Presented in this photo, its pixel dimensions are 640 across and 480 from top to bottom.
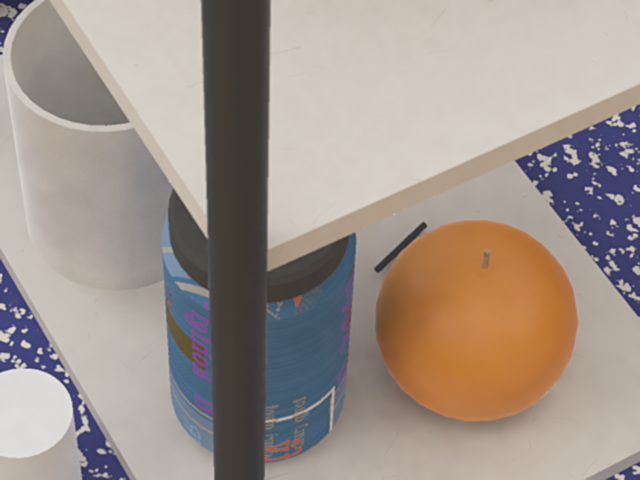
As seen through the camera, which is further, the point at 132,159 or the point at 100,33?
the point at 132,159

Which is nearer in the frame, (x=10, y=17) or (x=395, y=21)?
(x=395, y=21)

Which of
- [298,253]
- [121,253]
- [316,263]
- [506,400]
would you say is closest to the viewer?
[298,253]

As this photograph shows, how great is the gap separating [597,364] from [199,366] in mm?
185

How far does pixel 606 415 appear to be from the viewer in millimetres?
844

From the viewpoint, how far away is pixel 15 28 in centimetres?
81.5

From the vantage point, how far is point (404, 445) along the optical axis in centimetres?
83.2

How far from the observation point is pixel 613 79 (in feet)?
1.993

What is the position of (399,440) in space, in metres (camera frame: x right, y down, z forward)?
(0.033, 0.083, 0.834)

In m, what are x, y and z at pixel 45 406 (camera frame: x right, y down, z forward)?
(-0.104, 0.063, 0.765)

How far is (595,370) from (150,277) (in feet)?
0.638

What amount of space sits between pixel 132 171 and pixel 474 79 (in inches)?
9.34

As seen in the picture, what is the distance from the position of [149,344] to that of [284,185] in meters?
0.291

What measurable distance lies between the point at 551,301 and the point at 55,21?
0.773ft

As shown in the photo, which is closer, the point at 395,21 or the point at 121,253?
the point at 395,21

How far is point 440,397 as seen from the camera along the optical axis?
2.627ft

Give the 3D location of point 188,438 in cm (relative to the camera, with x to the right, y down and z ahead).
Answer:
(-5.4, 8.2, 83.1)

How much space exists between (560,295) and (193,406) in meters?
0.152

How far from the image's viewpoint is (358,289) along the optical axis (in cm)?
87.8

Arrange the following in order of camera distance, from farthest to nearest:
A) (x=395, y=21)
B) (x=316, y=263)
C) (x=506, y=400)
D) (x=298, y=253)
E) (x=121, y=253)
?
(x=121, y=253)
(x=506, y=400)
(x=316, y=263)
(x=395, y=21)
(x=298, y=253)

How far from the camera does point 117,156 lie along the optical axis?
2.621 ft

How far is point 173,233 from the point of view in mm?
733

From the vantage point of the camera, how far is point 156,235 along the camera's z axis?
84.9 cm
